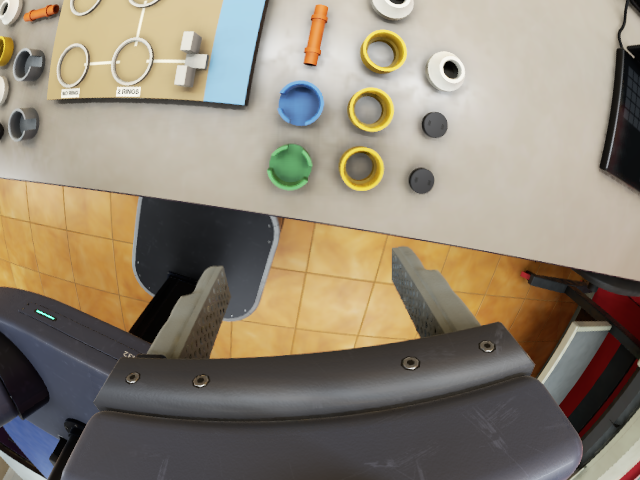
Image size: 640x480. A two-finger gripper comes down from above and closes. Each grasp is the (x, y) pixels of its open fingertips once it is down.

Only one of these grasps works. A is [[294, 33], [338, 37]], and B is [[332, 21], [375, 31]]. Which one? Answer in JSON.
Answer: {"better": "A", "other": "misses"}

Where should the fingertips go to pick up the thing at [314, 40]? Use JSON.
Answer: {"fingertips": [[300, 33], [332, 39]]}

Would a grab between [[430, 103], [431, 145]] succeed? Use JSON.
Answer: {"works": true}

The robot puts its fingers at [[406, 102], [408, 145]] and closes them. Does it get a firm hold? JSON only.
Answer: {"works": false, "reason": "misses"}

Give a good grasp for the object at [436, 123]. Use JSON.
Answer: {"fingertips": [[431, 145], [432, 103]]}

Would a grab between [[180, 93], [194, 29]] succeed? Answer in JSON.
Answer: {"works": true}

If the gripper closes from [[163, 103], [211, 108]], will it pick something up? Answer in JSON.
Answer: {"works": false, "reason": "misses"}

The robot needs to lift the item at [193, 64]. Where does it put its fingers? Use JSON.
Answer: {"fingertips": [[176, 60], [216, 62]]}

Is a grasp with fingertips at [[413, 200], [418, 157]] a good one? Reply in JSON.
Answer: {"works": true}

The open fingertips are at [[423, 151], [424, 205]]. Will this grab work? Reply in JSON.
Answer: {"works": true}

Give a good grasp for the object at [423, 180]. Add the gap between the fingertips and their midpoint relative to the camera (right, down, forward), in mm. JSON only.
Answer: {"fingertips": [[409, 197], [428, 161]], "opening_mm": 52, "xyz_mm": [124, -76, 370]}

